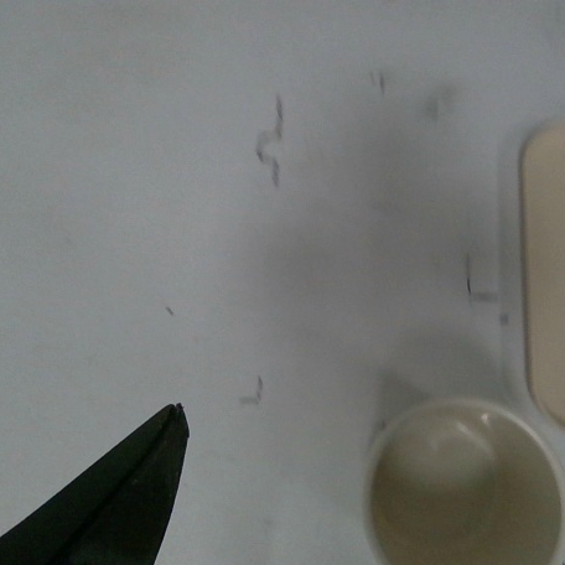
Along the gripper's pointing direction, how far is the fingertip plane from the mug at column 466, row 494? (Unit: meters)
~0.119 m
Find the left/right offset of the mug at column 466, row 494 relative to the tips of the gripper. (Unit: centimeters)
right 7.1 cm
